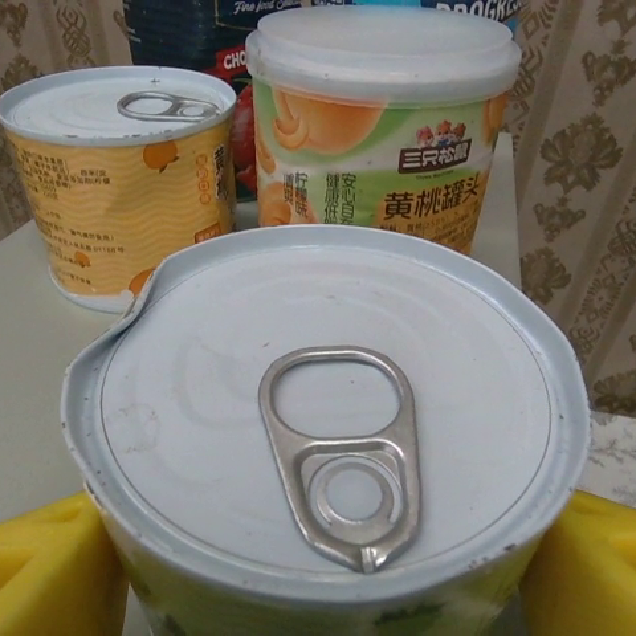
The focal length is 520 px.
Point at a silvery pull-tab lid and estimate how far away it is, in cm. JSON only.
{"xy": [351, 486], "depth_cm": 5.9}
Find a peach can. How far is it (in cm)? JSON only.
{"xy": [380, 100], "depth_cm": 12.0}
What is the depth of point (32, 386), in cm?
15.1
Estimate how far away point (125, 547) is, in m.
0.061
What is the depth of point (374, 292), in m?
0.088
